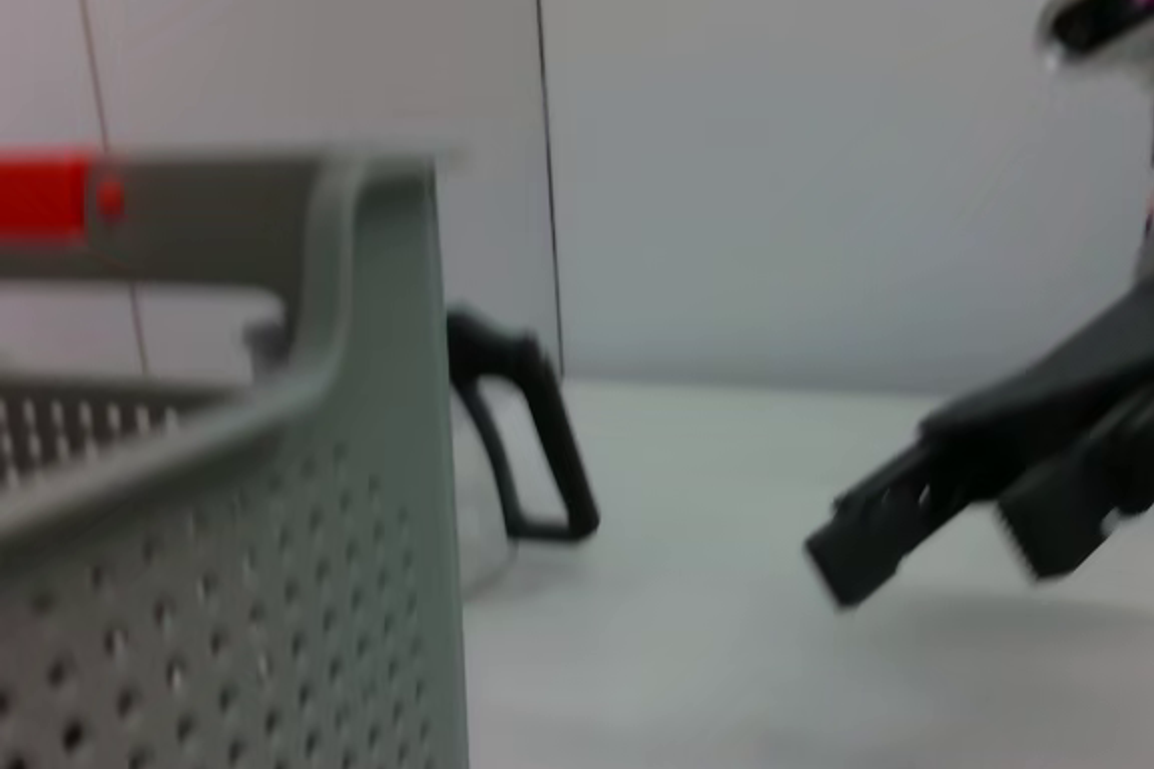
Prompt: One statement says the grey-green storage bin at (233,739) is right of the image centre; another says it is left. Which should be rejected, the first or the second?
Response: the first

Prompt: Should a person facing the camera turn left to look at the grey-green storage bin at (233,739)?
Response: no

